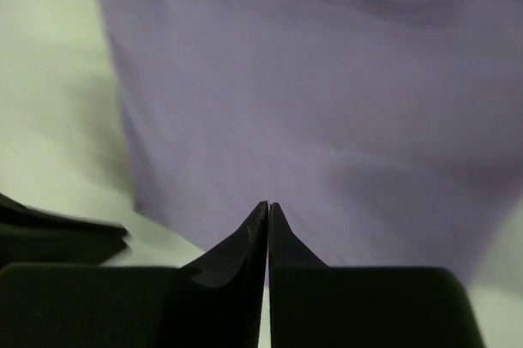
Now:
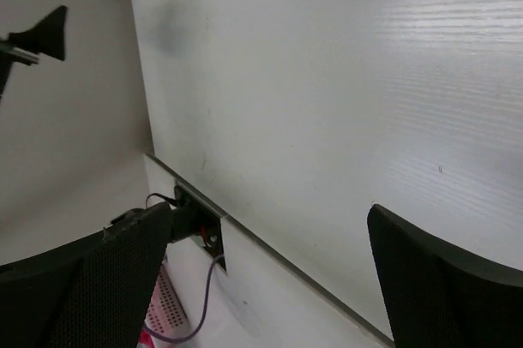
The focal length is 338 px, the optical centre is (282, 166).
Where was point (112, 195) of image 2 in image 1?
out of view
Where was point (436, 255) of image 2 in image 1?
on the gripper
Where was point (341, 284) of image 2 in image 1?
out of view
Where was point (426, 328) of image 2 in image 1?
on the gripper
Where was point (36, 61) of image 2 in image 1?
out of view
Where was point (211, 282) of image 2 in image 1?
out of view
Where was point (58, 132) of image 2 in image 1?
out of view
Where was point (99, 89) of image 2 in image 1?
out of view
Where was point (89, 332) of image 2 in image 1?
on the gripper
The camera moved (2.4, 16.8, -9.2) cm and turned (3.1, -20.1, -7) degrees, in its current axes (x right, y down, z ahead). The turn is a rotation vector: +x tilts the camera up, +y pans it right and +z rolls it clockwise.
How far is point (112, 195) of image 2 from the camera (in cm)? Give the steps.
Same point in image 1: out of view, so can't triangulate
Estimated depth ~ 84.5 cm
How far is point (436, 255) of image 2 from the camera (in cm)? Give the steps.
Same point in image 1: it moves with the camera, so can't triangulate
Estimated depth ~ 8.8 cm
